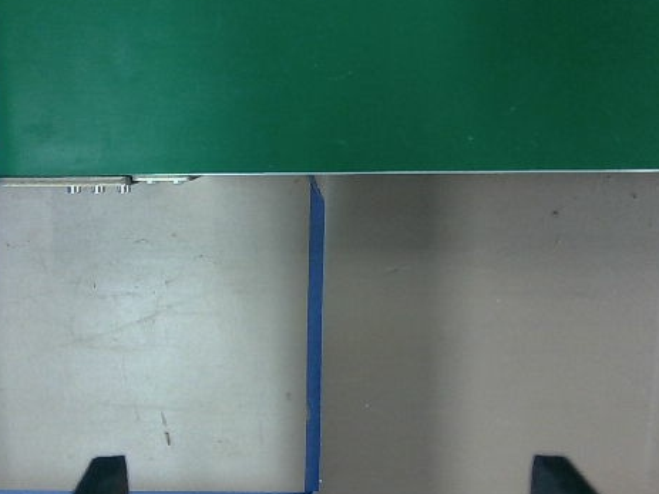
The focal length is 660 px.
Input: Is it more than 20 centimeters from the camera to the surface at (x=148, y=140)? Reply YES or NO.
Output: YES.
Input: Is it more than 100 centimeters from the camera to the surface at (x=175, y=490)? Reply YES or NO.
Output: NO.
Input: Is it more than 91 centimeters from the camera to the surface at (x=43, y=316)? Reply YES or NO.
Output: NO.
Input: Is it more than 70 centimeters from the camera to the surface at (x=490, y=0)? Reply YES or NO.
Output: NO.
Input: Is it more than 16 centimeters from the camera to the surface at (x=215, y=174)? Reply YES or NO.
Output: YES.
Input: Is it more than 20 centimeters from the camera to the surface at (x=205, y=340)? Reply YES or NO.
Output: YES.
